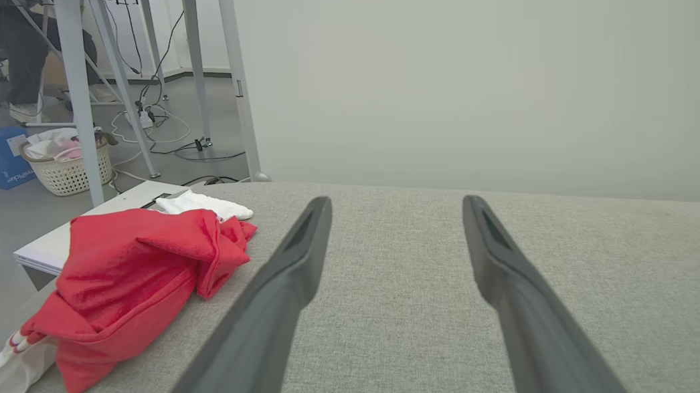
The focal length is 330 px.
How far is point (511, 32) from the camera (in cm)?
56.3
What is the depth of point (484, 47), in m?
0.579
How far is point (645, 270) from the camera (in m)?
0.318
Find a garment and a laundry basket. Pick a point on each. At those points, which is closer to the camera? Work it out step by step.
Garment: pixel (130, 276), depth ≈ 24.1 cm
Laundry basket: pixel (65, 168), depth ≈ 107.7 cm
Compare the depths: 24.1 < 107.7
Closer to the camera: garment
